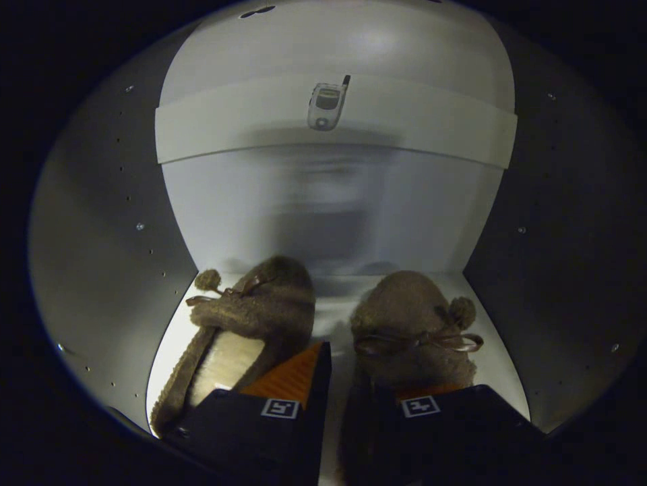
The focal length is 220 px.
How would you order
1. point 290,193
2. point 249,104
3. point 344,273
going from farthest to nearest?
point 344,273
point 290,193
point 249,104

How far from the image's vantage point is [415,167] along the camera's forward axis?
0.160m

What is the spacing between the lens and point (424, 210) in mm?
186

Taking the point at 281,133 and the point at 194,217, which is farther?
the point at 194,217

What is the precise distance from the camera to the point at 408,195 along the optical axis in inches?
7.04

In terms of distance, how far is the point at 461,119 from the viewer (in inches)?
4.88

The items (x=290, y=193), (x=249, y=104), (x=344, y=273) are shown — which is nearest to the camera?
(x=249, y=104)

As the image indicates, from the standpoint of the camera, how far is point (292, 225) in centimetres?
20.9

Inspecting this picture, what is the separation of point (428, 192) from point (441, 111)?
0.085 meters

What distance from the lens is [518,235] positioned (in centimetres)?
14.2

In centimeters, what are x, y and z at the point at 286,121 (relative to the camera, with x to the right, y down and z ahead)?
(-3.1, -10.5, 14.1)

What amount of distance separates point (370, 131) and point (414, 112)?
0.128 feet

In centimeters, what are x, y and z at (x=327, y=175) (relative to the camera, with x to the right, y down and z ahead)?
(0.2, -6.3, 17.3)

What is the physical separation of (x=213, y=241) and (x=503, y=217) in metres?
0.305

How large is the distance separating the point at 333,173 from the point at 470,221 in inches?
5.78

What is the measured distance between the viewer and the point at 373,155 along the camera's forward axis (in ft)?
0.519

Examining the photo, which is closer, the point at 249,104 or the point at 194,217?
the point at 249,104

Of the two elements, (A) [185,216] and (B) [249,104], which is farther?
(A) [185,216]

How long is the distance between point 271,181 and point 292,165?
0.96 inches

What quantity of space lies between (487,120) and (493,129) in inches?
0.46

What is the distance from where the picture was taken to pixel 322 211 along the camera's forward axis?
197 millimetres

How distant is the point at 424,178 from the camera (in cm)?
16.6

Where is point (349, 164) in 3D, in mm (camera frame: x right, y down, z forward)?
(19, -72, 165)
